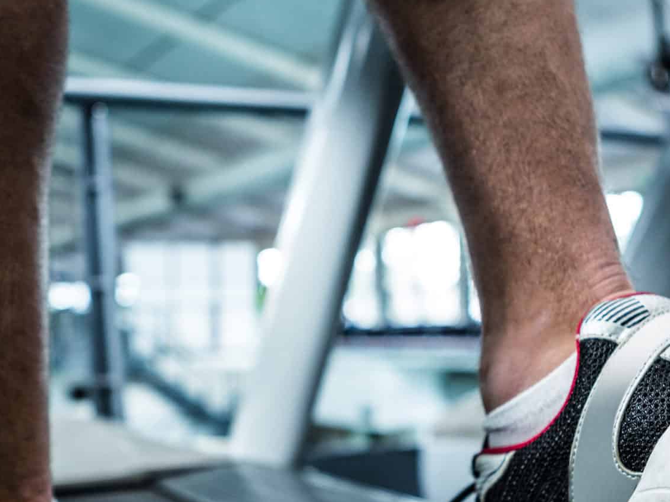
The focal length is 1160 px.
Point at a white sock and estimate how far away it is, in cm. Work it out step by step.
Location: (529, 409)
Endpoints: (487, 446), (573, 370)
Apparent span = √((573 − 487)² + (446 − 370)²) = 115 px
True span ≈ 6.0 cm
Distance from the camera = focal length × true span ÷ apparent span = 1160 × 6.0 ÷ 115 = 60.5 cm
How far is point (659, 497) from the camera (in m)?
0.521
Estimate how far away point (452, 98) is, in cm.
62.5
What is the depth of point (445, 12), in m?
0.620
